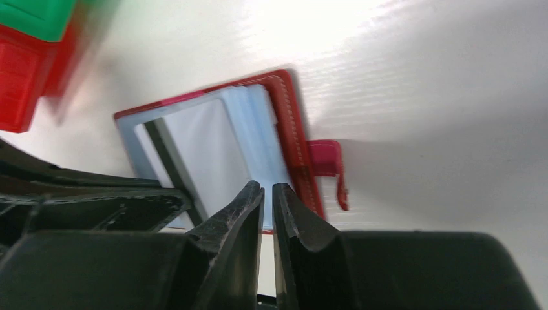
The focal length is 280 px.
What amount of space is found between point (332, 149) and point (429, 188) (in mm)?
51

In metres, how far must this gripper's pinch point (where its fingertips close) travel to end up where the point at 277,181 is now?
0.019

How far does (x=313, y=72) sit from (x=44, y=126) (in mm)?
295

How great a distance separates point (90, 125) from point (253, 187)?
19.9 centimetres

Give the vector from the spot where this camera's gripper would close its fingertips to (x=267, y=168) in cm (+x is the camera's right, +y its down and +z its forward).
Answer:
(0.0, -1.0, 1.7)

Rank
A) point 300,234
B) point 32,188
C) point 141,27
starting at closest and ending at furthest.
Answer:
point 300,234, point 32,188, point 141,27

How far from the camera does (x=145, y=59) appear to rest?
7.44 inches

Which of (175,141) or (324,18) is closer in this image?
(324,18)

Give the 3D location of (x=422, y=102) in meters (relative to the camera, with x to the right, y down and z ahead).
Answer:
(0.068, -0.023, 0.124)

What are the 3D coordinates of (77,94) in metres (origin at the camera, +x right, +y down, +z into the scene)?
(-0.168, -0.051, 0.239)

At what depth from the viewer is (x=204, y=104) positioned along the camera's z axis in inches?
6.65

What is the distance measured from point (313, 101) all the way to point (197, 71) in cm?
7.7

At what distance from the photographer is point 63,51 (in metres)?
0.226

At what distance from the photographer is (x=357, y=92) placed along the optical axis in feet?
0.443

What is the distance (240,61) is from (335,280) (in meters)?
0.142

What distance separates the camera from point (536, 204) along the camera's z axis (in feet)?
0.390

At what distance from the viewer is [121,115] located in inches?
8.66

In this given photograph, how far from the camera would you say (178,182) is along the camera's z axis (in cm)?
19.4

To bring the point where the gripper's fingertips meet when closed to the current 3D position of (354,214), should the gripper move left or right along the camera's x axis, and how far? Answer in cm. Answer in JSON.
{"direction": "right", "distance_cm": 5.0}

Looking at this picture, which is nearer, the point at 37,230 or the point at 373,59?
the point at 373,59

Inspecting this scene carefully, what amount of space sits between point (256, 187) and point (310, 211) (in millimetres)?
38

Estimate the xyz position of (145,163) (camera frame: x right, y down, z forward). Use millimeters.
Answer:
(-100, 8, 220)

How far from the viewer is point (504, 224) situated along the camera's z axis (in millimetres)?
127

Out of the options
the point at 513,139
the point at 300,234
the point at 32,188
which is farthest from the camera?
the point at 32,188

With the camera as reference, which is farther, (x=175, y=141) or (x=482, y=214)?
(x=175, y=141)

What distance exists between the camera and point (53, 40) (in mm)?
179

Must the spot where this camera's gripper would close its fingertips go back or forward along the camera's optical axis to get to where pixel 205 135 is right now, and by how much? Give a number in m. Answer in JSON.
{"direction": "forward", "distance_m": 0.026}
